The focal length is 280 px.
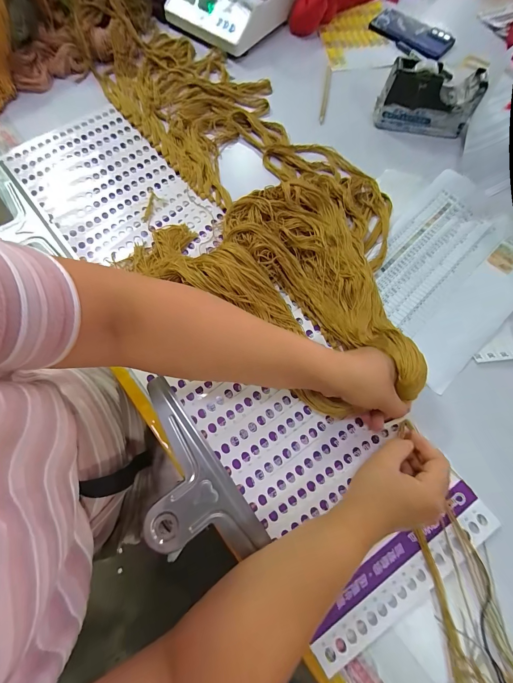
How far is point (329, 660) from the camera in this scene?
0.933 feet

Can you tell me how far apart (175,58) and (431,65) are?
1.470 ft

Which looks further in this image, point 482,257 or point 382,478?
point 482,257

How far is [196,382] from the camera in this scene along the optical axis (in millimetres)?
366

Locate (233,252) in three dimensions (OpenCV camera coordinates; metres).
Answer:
(-0.030, -0.115, 0.368)

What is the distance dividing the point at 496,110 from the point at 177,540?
0.841 m

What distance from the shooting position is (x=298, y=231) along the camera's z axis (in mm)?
403

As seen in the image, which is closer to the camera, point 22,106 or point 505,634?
point 505,634

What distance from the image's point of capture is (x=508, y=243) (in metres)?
0.423

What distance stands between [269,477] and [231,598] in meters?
0.113

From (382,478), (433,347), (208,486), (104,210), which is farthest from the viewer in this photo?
(104,210)

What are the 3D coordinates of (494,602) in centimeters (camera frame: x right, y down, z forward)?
(25.4, 27.9, 30.4)

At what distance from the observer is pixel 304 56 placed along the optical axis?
21.58 inches

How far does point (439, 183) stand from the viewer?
17.57 inches

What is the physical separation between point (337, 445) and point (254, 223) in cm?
30.8

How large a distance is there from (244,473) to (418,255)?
1.286 feet

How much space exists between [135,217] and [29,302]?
306mm

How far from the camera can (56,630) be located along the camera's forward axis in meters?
0.231

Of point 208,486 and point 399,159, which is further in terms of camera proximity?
point 399,159

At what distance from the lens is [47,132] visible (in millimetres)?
481

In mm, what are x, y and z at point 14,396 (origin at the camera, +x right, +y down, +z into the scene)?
(-171, 39, 201)

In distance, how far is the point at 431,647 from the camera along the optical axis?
0.289 m

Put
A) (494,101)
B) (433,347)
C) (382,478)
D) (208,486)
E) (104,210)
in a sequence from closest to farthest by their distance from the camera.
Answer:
(382,478), (208,486), (433,347), (104,210), (494,101)
